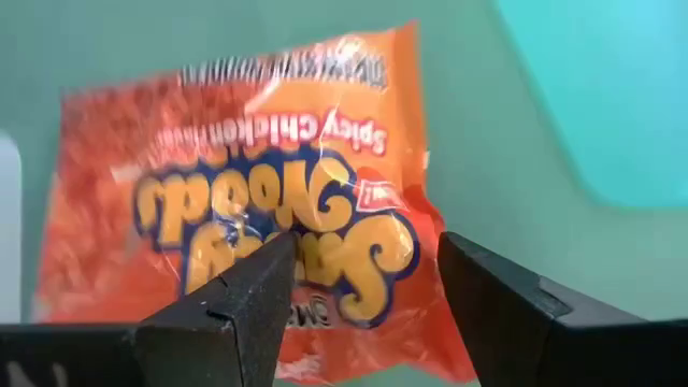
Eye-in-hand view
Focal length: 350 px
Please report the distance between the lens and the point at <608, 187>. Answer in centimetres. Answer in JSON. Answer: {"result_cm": 15.1}
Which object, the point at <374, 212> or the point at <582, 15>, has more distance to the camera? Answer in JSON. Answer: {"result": "point at <582, 15>"}
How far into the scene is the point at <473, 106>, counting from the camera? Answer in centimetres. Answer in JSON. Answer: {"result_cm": 16.2}
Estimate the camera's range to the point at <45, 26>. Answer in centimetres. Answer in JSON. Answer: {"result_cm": 18.0}
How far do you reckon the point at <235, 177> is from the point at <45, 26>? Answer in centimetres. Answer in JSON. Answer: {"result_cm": 15.9}
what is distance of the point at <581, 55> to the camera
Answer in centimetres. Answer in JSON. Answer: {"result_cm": 16.6}
